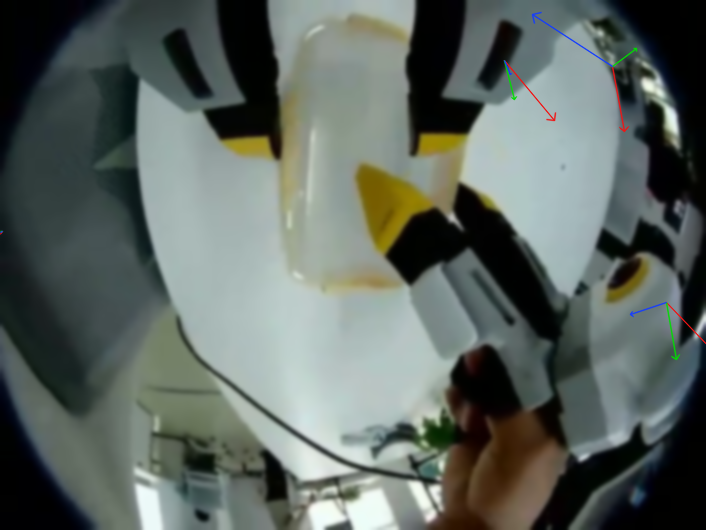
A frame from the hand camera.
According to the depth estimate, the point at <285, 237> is 211mm from the camera.
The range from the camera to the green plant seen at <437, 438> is 421mm.
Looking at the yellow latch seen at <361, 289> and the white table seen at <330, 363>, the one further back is the white table.
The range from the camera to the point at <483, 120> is 192mm.
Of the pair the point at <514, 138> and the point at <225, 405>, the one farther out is the point at <225, 405>.
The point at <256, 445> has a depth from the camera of 2279mm.
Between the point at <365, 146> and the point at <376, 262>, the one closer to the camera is the point at <365, 146>.
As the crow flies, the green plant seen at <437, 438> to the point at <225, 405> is 1977mm.
